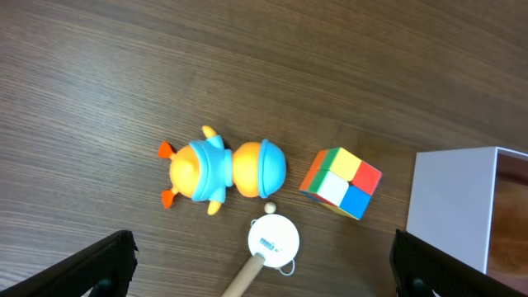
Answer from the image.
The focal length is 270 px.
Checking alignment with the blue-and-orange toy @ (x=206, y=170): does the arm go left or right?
left
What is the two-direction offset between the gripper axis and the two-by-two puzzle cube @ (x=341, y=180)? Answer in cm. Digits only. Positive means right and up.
(7.1, -6.0)
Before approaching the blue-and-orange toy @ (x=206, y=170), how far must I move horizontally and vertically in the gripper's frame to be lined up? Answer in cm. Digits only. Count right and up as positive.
(-4.7, -4.1)
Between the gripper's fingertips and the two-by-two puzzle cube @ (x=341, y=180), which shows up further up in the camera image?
the two-by-two puzzle cube @ (x=341, y=180)
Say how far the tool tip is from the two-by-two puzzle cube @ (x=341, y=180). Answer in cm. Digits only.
16.4
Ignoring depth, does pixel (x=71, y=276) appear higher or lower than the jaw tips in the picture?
lower
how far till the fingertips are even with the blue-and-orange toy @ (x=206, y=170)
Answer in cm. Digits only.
12.0
